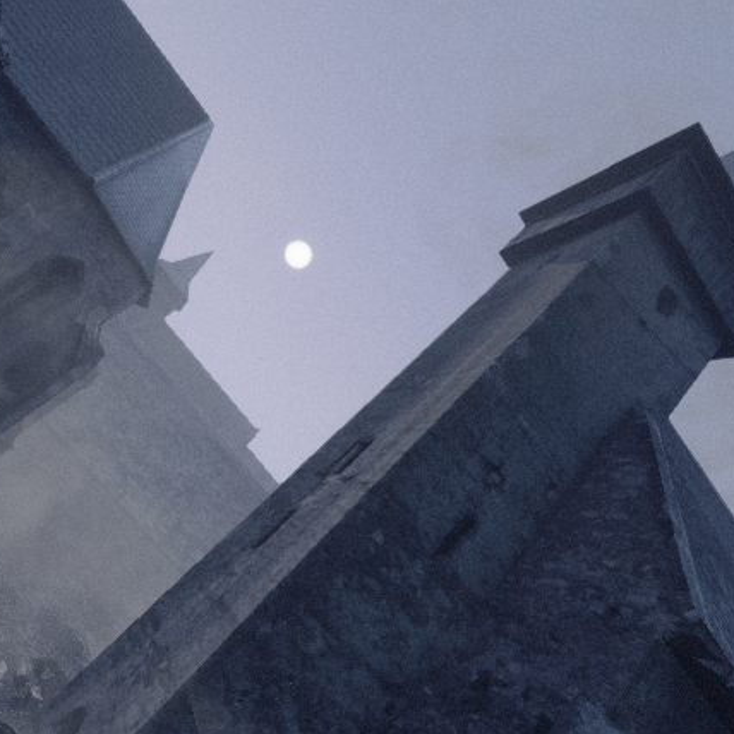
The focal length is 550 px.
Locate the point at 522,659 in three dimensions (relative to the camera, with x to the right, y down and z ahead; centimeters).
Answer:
(184, 352, 661)

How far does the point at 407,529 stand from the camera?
740 centimetres

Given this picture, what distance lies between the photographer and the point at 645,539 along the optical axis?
7064 millimetres

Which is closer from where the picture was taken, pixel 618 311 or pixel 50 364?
pixel 618 311

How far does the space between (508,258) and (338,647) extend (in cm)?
975

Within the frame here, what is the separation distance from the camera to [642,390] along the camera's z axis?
32.1ft

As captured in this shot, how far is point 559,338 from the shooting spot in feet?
29.7

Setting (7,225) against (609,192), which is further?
(609,192)

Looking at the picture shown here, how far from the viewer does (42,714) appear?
308 inches

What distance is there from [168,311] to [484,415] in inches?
1568

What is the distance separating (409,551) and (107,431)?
22.1 meters

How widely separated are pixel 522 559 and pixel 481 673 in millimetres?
1873

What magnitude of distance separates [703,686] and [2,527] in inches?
710

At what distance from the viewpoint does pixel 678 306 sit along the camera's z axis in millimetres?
10466

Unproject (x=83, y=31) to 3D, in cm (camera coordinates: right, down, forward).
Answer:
(-708, -832, 1346)

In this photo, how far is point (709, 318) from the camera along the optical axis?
1082 centimetres

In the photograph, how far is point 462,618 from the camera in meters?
7.60

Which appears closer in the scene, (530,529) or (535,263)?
(530,529)

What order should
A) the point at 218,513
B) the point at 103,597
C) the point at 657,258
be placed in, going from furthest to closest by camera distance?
the point at 218,513 → the point at 103,597 → the point at 657,258

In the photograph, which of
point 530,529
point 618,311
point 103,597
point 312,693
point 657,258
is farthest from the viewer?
point 103,597

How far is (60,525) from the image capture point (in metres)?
22.7

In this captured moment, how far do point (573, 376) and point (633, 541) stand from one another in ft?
9.27

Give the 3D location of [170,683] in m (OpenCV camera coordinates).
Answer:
(-2.27, 3.66, 6.09)
